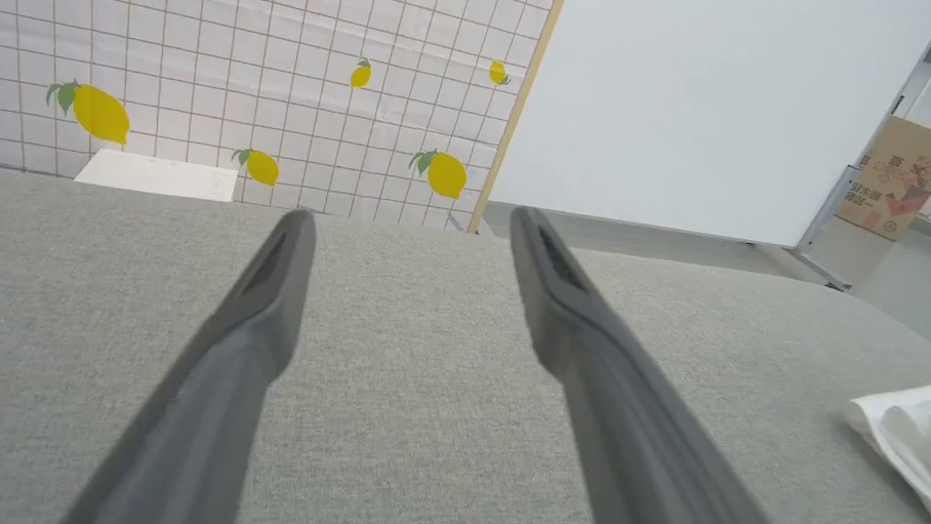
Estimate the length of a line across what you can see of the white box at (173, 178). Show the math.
Actual size ~ 22.8 cm
Endpoints: (86, 164), (233, 189)
Apparent size = sqrt((233 - 86)**2 + (189 - 164)**2) = 149 px
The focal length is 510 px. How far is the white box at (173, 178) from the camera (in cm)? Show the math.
Distance = focal length * actual size / apparent size = 510 * 22.8 / 149 = 78.0 cm
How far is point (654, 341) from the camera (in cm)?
35.2
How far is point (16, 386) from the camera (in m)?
0.202
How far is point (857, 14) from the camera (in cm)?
119.6
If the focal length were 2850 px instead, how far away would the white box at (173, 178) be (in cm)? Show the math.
Distance = focal length * actual size / apparent size = 2850 * 22.8 / 149 = 436.1 cm
